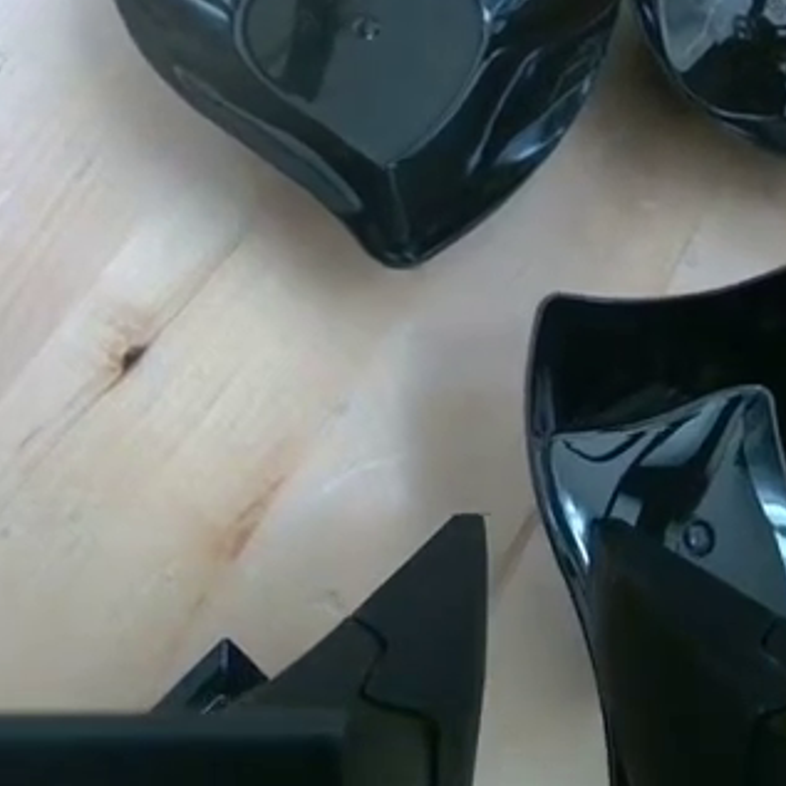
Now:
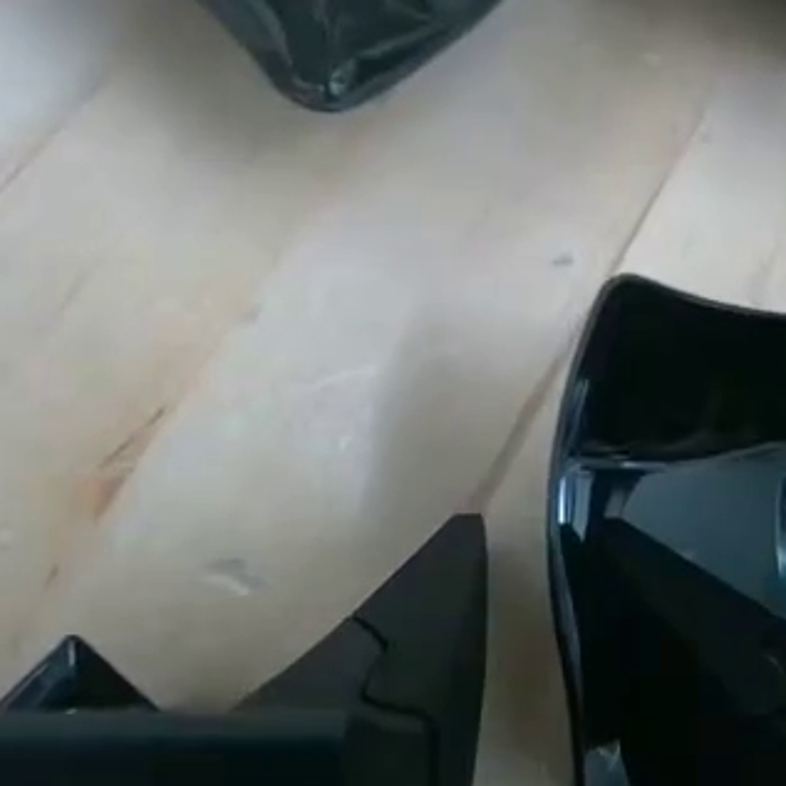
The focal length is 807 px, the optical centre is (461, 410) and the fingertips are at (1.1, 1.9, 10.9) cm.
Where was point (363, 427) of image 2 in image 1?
[425, 490]
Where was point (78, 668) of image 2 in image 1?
[228, 664]
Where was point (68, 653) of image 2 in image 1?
[222, 652]
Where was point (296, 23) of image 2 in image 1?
[376, 201]
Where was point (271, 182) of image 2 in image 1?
[358, 314]
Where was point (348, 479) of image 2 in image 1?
[414, 530]
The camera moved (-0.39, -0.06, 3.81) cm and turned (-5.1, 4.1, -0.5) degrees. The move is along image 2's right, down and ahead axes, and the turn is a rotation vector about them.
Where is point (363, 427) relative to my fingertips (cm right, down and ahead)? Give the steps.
Match in image 1: (425, 490)
Lens distortion: small
Corrected for the turn = (425, 490) rotated by (5.1, -4.1, 0.5) degrees = (367, 418)
Shift in y = 418 − 427 = -9 px, too small to triangulate
Depth ≈ 11.8 cm
Right of the camera = (x − centre x) × depth / focal length = (363 − 461) × 11.8 / 807 = -1.4 cm
Down from the camera = (y − centre y) × depth / focal length = (427 − 410) × 11.8 / 807 = 0.2 cm
From the fingertips = (right, down, depth) − fingertips = (-1.4, 0.2, 11.8) − (1.1, 1.9, 10.9) = (-2.5, -1.7, 0.9) cm
Between the fingers? maybe
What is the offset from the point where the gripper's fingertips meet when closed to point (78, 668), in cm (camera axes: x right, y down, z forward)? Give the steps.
Match in image 1: (228, 664)
Lens distortion: small
Corrected for the turn = (228, 664) rotated by (5.1, -4.1, 0.5) degrees = (168, 590)
Shift in x = 168 − 78 = 90 px
Pixels from centre = 168 − 461 = -293 px
Depth = (focal length × move right − pixels from centre × move ahead) / shift = (807 × (-0.39) − (-293) × 3.81) / 90 = (-314.73 − (-1116.33)) / 90 = 801.6 / 90 = 8.9 cm
Right of the camera = (x − centre x) × depth / focal length = (78 − 461) × 8.9 / 807 = -4.2 cm
Down from the camera = (y − centre y) × depth / focal length = (668 − 410) × 8.9 / 807 = 2.8 cm
From the fingertips = (right, down, depth) − fingertips = (-4.2, 2.8, 8.9) − (1.1, 1.9, 10.9) = (-5.3, 0.9, -2.0) cm
Between the fingers? no
